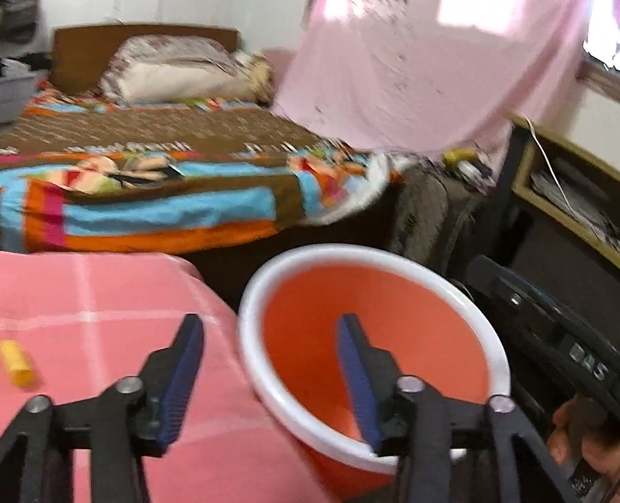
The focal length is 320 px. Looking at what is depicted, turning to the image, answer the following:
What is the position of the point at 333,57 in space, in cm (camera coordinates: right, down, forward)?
(14.1, -94.1, 137.1)

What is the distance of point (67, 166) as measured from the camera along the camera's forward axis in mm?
584

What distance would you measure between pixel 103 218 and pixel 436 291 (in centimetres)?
51.6

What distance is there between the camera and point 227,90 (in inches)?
69.42

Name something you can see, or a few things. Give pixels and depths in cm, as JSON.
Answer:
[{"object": "orange bucket", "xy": [499, 360], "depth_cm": 28.2}, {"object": "small yellow tube", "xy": [17, 362], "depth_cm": 11.9}, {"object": "pink checked cloth", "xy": [147, 297], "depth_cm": 23.3}]

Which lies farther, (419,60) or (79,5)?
(79,5)

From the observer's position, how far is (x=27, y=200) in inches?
14.50

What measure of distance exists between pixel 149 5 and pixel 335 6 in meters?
1.423

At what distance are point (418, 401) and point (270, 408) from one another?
6.22 inches

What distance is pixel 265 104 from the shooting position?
1.935 metres

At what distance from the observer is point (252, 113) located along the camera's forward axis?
60.39 inches

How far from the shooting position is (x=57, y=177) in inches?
17.79

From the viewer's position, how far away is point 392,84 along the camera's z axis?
1.159 m

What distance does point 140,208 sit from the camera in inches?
19.76

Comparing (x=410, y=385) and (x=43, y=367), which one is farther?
(x=43, y=367)

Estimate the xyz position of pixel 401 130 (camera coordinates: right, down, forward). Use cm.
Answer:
(36.7, -46.7, 116.8)

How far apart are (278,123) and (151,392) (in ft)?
4.818

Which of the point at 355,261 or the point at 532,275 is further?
the point at 532,275
